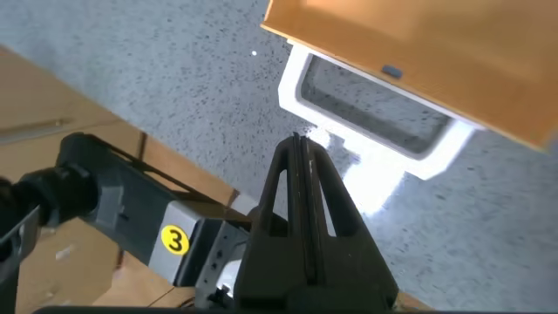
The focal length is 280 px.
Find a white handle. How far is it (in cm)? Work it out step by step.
Pixel: (425, 164)
Endpoints: (284, 71), (456, 155)
Size in pixels = √((456 − 284)² + (155 − 71)²) = 191 px
Physical size ≈ 14.6 cm
Depth = focal length × physical size ÷ size in pixels = 280 × 14.6 ÷ 191 = 21.4 cm
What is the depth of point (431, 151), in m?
0.214
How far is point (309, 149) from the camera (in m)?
0.111
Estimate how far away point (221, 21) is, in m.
0.279
